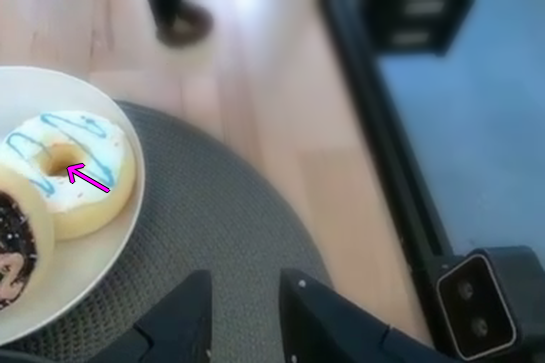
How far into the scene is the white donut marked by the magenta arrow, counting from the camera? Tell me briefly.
Its depth is about 28 centimeters.
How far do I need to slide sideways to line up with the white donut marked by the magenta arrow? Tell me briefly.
Best guess: 9 centimeters left.
